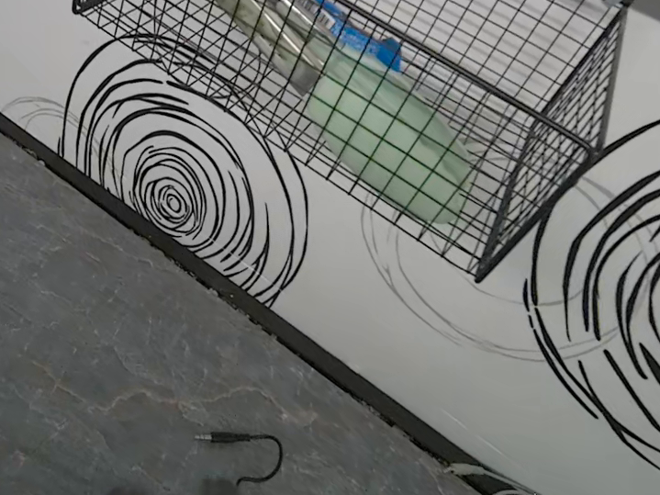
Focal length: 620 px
Check if the surface at (216, 321) is closer to camera than the surface at (627, 286). Answer: nope
Can you see whether the surface at (580, 425) or the surface at (426, 28) is farther from the camera? Answer: the surface at (580, 425)
Does the surface at (106, 398) fall at a range of less than 360 mm from the camera? Answer: nope
How much distance separates the camera from the surface at (654, 347)? I need it in mm. A rough figure will do. Answer: 541 mm
